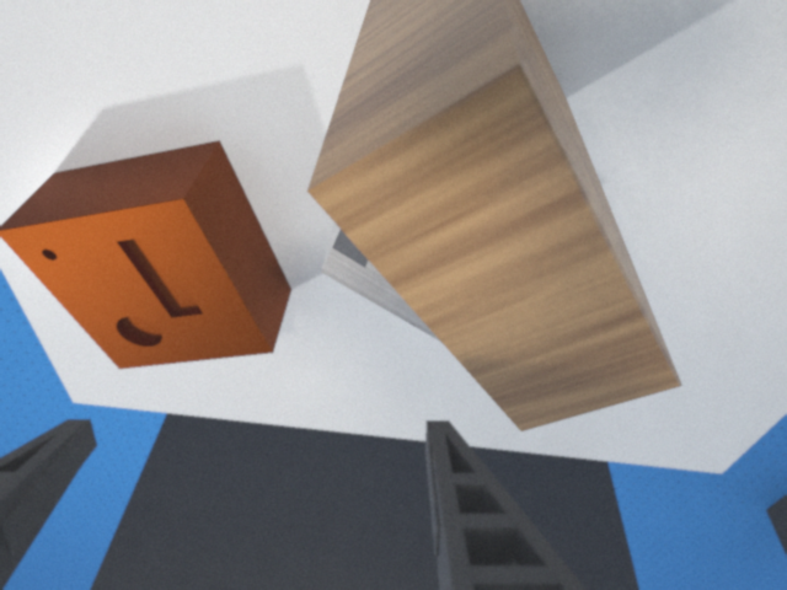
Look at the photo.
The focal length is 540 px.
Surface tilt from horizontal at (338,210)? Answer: 0 deg.
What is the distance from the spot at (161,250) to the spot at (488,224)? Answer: 25.5 centimeters.
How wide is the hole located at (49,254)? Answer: 0.9 centimeters.
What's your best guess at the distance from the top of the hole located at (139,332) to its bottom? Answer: 0.8 centimeters.
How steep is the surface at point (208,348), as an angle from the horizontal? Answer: 0 deg.
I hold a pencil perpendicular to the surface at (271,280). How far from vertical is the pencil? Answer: 90 deg.
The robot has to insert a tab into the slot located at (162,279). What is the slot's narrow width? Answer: 2.4 centimeters.
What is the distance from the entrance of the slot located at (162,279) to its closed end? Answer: 0.7 centimeters.
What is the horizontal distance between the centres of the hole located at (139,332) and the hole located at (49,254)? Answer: 7.6 centimeters.
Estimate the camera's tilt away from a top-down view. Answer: 44 deg.
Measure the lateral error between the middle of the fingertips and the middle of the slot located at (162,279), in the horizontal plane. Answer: 18.3 centimeters.
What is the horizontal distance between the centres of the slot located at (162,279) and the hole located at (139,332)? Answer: 6.0 centimeters.
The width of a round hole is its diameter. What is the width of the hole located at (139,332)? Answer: 3.1 centimeters.
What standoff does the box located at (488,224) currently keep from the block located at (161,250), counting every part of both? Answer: 14.2 centimeters.
